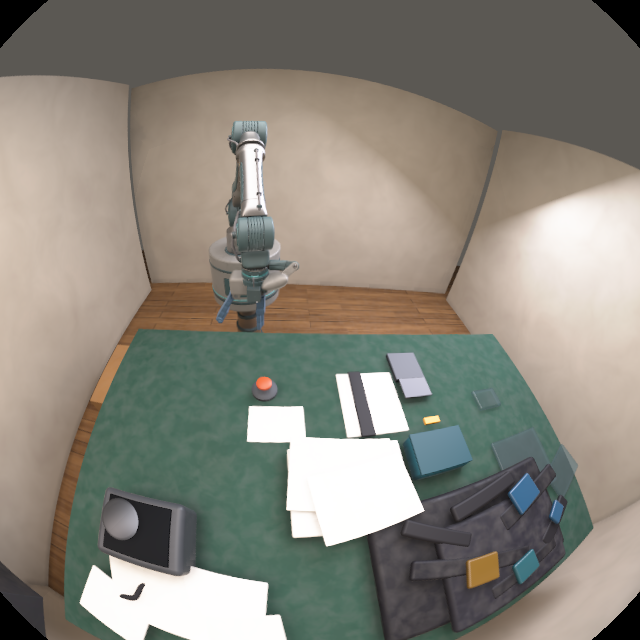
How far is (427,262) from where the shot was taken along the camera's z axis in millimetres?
2759

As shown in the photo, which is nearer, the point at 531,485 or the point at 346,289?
the point at 531,485

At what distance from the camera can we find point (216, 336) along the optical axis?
1009mm

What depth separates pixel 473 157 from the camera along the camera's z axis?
1.938m

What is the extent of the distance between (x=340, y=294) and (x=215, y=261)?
1.854 m

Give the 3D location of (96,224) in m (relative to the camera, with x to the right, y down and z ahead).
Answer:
(-1.721, -0.735, 1.309)

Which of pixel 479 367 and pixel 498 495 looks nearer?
pixel 498 495

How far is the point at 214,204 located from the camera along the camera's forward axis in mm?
2094

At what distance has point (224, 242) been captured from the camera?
112.0 cm

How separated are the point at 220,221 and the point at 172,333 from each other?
1631 mm

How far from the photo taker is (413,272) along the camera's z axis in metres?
2.834

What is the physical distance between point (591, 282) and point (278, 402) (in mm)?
2137

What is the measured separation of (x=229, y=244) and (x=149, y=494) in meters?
0.980

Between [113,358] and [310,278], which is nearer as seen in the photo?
[113,358]

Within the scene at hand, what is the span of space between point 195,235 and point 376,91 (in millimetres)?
2220

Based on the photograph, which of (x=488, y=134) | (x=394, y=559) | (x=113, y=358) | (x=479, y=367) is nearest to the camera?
(x=394, y=559)

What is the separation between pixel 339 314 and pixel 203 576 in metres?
2.274

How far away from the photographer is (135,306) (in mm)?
2075

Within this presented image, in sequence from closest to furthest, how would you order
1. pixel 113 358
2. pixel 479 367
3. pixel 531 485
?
pixel 531 485, pixel 479 367, pixel 113 358

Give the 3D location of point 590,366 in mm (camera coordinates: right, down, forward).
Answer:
(1904, 327, 1021)

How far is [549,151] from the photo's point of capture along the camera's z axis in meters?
1.142

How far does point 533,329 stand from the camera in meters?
1.615

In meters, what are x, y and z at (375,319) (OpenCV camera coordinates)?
(0.548, -0.005, 2.459)
